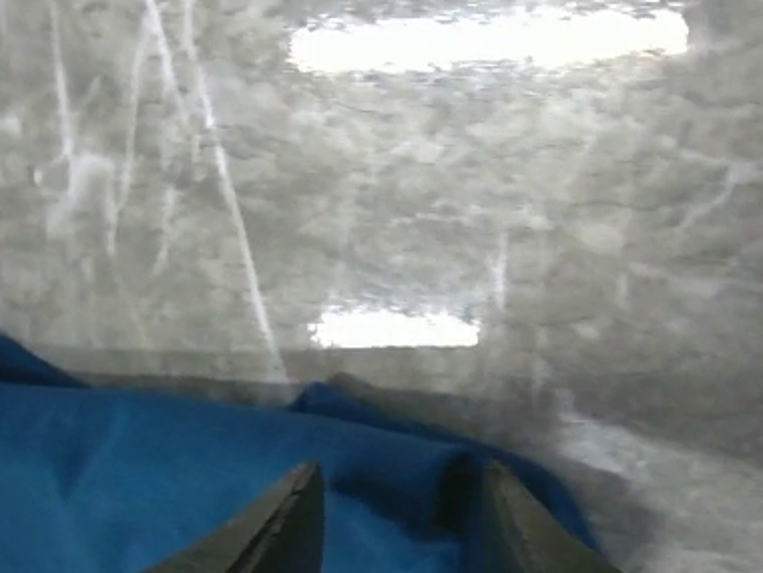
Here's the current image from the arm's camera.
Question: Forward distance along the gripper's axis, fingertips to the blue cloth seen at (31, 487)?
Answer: roughly 3.0 cm

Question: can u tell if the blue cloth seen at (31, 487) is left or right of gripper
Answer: left

